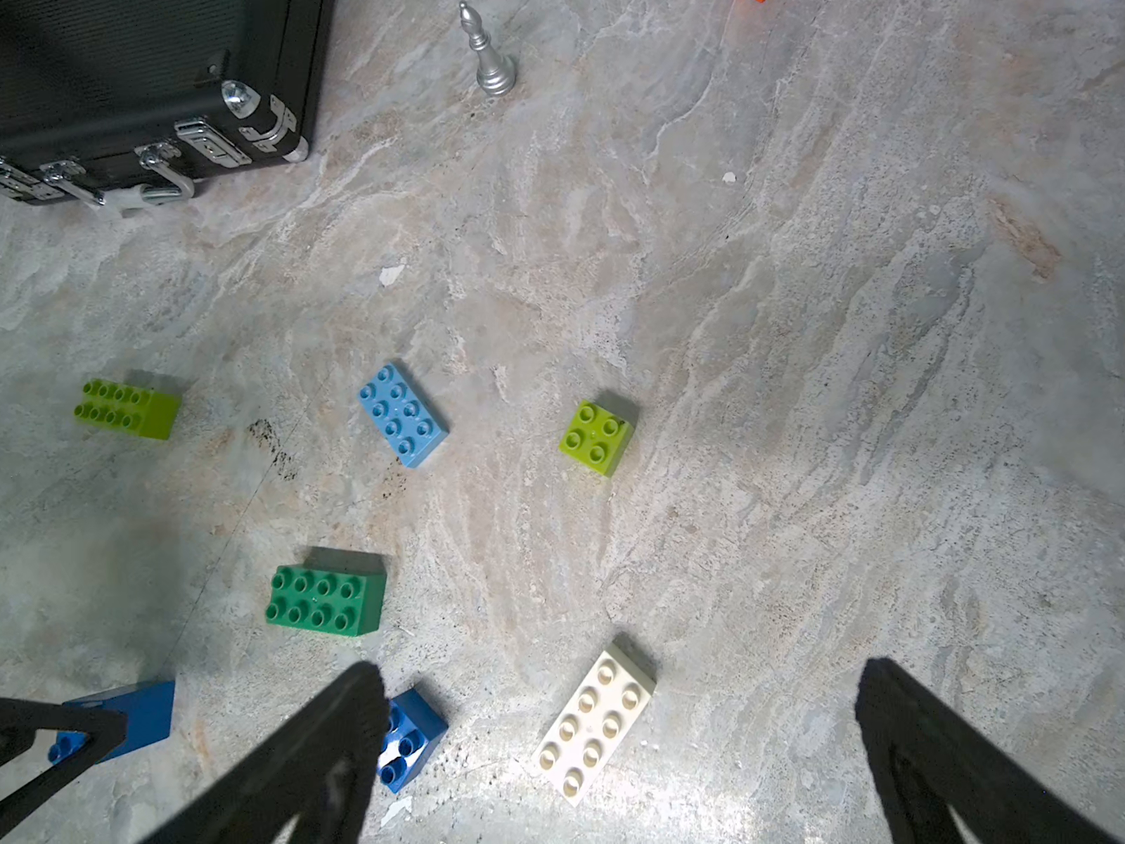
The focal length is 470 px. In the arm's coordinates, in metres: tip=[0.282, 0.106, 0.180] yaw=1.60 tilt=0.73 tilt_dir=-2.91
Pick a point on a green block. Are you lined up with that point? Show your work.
Green block: pixel (116, 406)
Going straight down, the gripper lands at: (671, 598)
Gap right in the picture ≈ -0.401 m
Gap up in the picture ≈ 0.116 m
Picture right, in the arm's axes = (cos(yaw), sin(yaw)) = (cos(1.60), sin(1.60)) = (-0.029, 1.000)
Picture up, in the arm's axes = (-sin(yaw), cos(yaw)) = (-1.000, -0.029)
Move = gap right * picture right + gap up * picture up = -0.401 * (-0.029, 1.000) + 0.116 * (-1.000, -0.029) = (-0.104, -0.404) m
Goal = tip + move = (0.282, 0.106) + (-0.104, -0.404) = (0.178, -0.298) m
Distance to move = sqrt((-0.104)^2 + (-0.404)^2) = 0.417 m
Lined up (within 0.02 m)? 0.417 >= 0.02, so no
